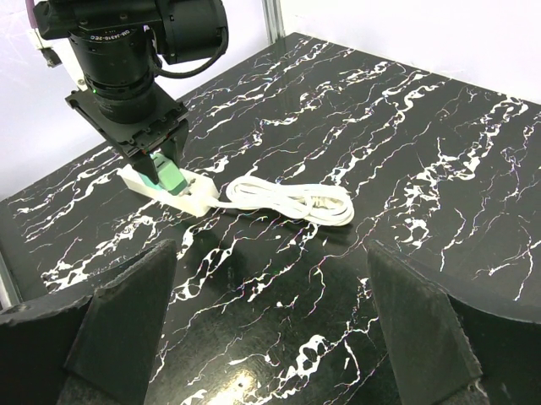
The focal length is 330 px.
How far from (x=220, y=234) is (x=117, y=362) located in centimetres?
34.8

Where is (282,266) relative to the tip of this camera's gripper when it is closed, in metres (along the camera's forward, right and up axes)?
(0.248, 0.012, -0.053)

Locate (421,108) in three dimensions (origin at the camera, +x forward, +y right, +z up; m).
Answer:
(0.547, 0.245, 0.163)

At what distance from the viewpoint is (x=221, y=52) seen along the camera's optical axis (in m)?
0.290

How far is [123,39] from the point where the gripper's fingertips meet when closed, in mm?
205

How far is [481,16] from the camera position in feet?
1.655

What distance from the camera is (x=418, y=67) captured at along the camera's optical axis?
0.627 meters

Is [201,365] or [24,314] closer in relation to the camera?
[24,314]

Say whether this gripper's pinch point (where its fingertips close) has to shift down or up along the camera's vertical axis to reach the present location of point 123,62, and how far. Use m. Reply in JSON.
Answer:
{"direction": "up", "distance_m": 0.134}

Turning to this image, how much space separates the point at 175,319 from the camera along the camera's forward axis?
1.224 ft

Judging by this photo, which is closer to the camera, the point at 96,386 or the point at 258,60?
the point at 96,386

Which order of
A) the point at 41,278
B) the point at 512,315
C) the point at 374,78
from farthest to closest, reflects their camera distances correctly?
the point at 374,78, the point at 41,278, the point at 512,315

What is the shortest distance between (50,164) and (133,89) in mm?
466

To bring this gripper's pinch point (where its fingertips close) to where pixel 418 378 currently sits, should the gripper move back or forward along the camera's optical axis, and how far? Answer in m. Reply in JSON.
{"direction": "back", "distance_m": 0.053}

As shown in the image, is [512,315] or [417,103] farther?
[417,103]

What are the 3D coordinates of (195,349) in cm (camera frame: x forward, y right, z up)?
(34.8, -8.3, -15.2)

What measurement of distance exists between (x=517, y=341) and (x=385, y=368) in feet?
0.956

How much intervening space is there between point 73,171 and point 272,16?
0.570 m

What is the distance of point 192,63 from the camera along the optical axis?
73.2 cm

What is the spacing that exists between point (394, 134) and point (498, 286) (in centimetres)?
26.6

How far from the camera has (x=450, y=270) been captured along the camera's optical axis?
0.362 metres

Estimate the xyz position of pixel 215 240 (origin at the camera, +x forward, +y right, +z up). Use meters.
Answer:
(0.436, -0.076, -0.045)

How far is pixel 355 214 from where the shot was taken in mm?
429

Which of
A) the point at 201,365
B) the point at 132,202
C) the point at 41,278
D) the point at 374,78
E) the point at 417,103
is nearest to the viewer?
the point at 201,365

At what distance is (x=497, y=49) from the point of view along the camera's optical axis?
1.691ft

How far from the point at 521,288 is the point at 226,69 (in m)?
0.724

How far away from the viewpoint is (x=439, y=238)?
1.277ft
